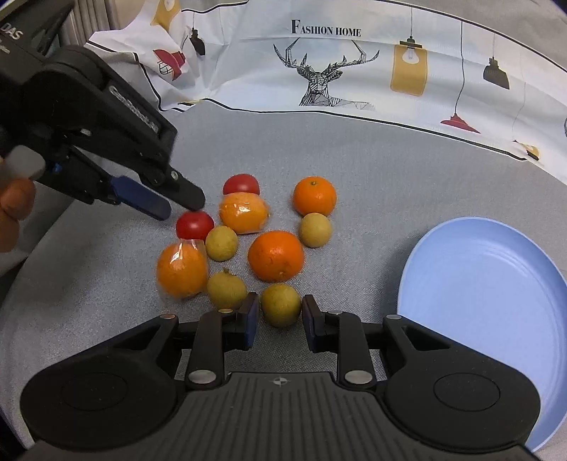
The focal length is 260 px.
Next: the spot at (214, 199) or the white printed cloth located at (337, 71), which is closer to the camera?
(A) the spot at (214, 199) (B) the white printed cloth located at (337, 71)
=> (A)
What is the depth separation between the light blue plate located at (478, 319) and the spot at (75, 277), the farther of the two?
(A) 1.1 cm (B) 1.7 cm (C) 2.8 cm (D) 4.4 cm
=> (D)
Work out how much farther the spot at (155, 227) lies from the camera than the spot at (451, 297) does.
(A) 3.2 cm (B) 1.6 cm (C) 0.8 cm (D) 6.5 cm
=> (D)
how about the spot at (220, 179), is it farther than 54 cm from the camera
(A) Yes (B) No
=> (B)
Would the spot at (214, 303) be farther from the viewpoint than the spot at (79, 93)?
(A) Yes (B) No
=> (A)
How far apart, point to point, are the light blue plate located at (478, 319) and the white printed cloth located at (337, 71)?
(A) 201.4 cm (B) 92.5 cm (C) 438.3 cm (D) 42.5 cm
=> (D)
